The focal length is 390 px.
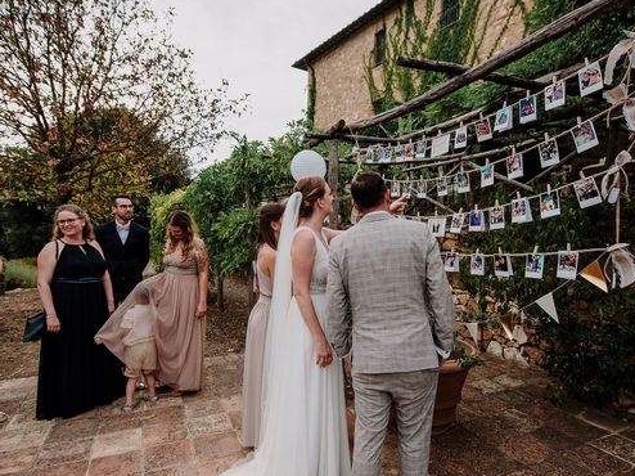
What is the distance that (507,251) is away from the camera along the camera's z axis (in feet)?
14.6

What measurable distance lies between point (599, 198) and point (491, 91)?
8.12 ft

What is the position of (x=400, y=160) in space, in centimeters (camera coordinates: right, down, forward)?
(93, -85, 440)

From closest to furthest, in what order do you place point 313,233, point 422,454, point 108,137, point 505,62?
point 422,454, point 313,233, point 505,62, point 108,137

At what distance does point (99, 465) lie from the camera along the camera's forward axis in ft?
9.35

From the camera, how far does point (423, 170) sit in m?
5.98

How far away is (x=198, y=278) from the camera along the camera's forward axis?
4.18 meters

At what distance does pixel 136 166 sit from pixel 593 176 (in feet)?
24.9

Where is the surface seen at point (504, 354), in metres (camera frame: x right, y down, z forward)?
(2.57, 1.60, 5.22)

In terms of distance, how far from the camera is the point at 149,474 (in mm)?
2723

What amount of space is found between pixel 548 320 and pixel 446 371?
168 centimetres

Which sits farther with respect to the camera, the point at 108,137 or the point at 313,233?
the point at 108,137

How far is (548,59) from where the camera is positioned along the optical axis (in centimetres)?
408

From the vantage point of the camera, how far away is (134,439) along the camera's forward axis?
322 cm

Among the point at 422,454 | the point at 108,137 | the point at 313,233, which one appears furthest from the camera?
the point at 108,137

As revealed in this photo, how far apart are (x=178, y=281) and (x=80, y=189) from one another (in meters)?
5.85

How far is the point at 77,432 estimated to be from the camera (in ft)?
11.0

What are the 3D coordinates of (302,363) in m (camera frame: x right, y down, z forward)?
(-0.09, 0.79, 2.43)

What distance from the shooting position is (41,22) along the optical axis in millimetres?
7094

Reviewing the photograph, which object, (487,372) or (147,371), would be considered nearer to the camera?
(147,371)

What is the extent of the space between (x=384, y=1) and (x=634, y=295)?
1279cm

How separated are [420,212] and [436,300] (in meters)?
4.70

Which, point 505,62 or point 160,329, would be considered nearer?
point 505,62
